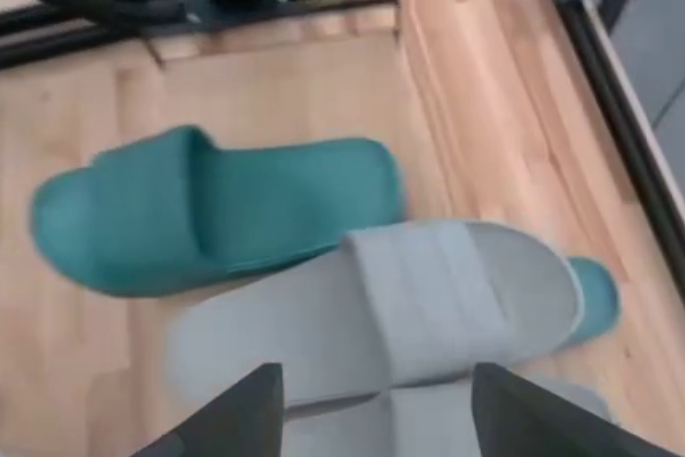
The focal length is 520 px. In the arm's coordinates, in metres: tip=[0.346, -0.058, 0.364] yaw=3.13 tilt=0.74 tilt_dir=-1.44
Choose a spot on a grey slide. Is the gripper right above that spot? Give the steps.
Grey slide: pixel (438, 296)
Where the gripper would land: (398, 444)
Gap right in the image ~ 0.025 m
Gap up in the image ~ 0.080 m
Image right, in the arm's axes = (cos(yaw), sin(yaw)) = (cos(3.13), sin(3.13)) = (-1.000, 0.012)
Image up, in the arm's axes = (-sin(yaw), cos(yaw)) = (-0.012, -1.000)
Move = gap right * image right + gap up * image up = 0.025 * (-1.000, 0.012) + 0.080 * (-0.012, -1.000) = (-0.026, -0.080) m
Goal = tip + move = (0.346, -0.058) + (-0.026, -0.080) = (0.320, -0.138) m
Distance to move = sqrt((-0.026)**2 + (-0.080)**2) = 0.084 m
Lined up (within 0.02 m)? 0.084 >= 0.02, so no
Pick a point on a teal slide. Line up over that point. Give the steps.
Teal slide: pixel (186, 214)
Where the gripper would land: (398, 444)
Gap right in the image ~ -0.123 m
Gap up in the image ~ 0.135 m
Image right, in the arm's axes = (cos(yaw), sin(yaw)) = (cos(3.13), sin(3.13)) = (-1.000, 0.012)
Image up, in the arm's axes = (-sin(yaw), cos(yaw)) = (-0.012, -1.000)
Move = gap right * image right + gap up * image up = -0.123 * (-1.000, 0.012) + 0.135 * (-0.012, -1.000) = (0.121, -0.136) m
Goal = tip + move = (0.346, -0.058) + (0.121, -0.136) = (0.467, -0.194) m
Distance to move = sqrt(0.121**2 + (-0.136)**2) = 0.182 m
Lined up before moving (within 0.02 m)? 0.182 >= 0.02, so no
